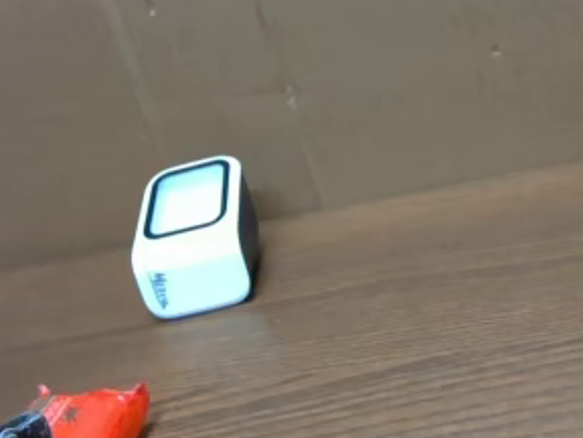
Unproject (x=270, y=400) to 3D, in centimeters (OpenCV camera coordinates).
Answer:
(-1.2, 11.3, 41.7)

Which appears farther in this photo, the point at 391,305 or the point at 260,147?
the point at 260,147

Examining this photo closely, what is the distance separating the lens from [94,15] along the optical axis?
2.071 feet

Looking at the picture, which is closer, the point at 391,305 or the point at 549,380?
the point at 549,380

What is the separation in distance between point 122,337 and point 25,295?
0.196 meters

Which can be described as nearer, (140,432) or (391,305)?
(140,432)

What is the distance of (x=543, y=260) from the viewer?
18.08 inches

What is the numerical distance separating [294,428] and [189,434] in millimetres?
70

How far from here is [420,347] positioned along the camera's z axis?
0.416m

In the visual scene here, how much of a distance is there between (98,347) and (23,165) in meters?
0.267

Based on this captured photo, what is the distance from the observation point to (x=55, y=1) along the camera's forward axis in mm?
634

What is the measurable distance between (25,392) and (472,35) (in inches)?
18.21

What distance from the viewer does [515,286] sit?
0.442m

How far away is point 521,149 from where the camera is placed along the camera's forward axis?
1.951 ft

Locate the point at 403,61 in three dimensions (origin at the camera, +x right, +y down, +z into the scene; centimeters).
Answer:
(10.3, -14.2, 58.5)

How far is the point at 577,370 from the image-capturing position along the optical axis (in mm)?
351

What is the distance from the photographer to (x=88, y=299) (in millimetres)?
639

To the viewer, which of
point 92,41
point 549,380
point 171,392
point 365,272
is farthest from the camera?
point 92,41

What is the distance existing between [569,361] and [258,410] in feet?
0.622

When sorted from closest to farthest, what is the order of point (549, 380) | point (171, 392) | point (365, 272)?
point (549, 380) < point (171, 392) < point (365, 272)

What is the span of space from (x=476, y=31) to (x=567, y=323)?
0.934 feet

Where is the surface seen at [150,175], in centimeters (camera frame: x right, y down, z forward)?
(-14.2, -4.5, 69.6)

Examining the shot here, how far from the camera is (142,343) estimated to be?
532 mm
